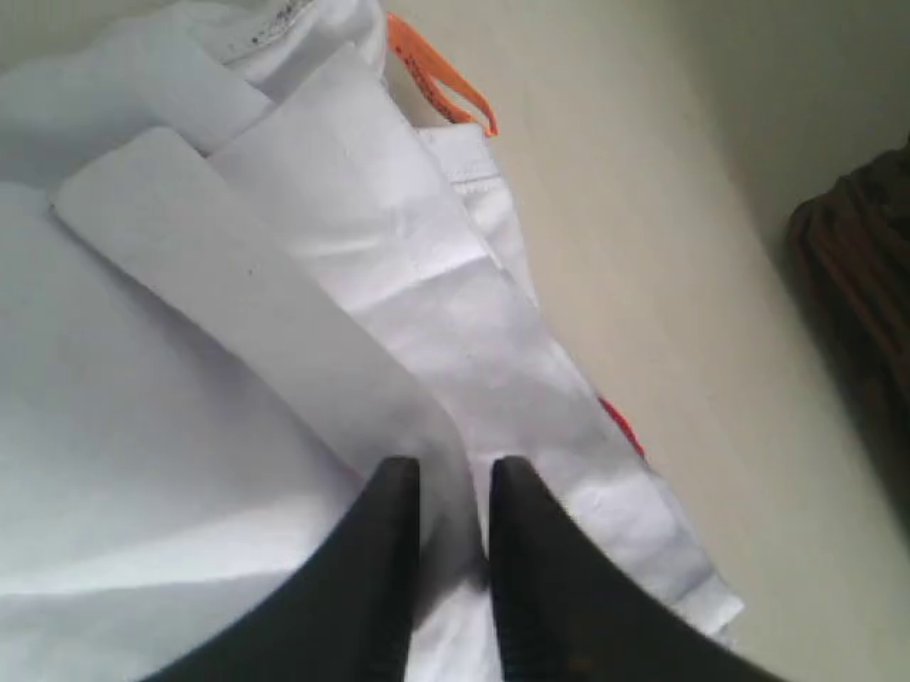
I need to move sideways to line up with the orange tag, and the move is 0.6 cm left.
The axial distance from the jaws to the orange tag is 16.8 cm.
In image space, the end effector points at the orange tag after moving up.
